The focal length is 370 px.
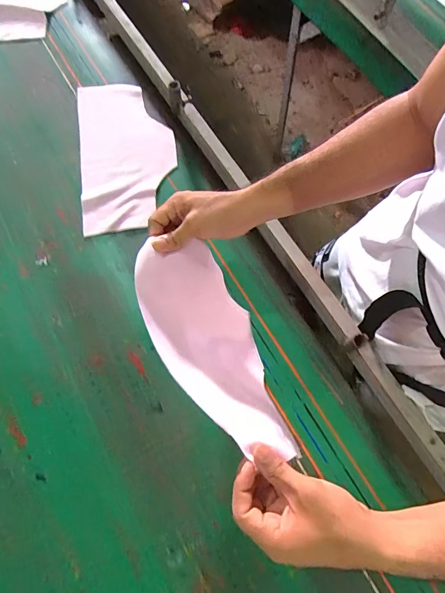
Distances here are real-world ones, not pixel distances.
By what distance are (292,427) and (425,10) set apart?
2.683ft

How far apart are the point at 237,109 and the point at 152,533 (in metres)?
1.75

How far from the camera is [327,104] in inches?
72.70

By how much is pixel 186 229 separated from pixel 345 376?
32.5 cm

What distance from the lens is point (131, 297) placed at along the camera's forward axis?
0.58 m

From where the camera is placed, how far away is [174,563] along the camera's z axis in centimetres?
46.9

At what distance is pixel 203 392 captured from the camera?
0.41m

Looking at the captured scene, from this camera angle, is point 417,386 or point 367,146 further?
point 417,386

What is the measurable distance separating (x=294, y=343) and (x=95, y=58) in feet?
2.27

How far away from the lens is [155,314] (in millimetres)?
453

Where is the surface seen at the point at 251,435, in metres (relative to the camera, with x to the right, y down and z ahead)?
(0.030, 0.140, 0.378)

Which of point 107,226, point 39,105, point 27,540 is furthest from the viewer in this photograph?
point 39,105

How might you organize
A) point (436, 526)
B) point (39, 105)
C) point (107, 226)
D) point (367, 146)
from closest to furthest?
point (436, 526), point (367, 146), point (107, 226), point (39, 105)

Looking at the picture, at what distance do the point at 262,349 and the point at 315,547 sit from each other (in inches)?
10.48

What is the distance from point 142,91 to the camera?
2.259 ft

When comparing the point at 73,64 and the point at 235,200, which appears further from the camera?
the point at 73,64

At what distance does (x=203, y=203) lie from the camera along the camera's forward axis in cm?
43.6

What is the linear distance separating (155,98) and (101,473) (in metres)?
0.64

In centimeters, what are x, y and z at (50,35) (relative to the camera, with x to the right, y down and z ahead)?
(-34.7, -52.8, 73.4)

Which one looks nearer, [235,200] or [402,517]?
[402,517]

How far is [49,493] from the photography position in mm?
492

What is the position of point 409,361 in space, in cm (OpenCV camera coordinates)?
(24.2, 8.3, 47.4)

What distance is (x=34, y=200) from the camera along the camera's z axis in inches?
24.70
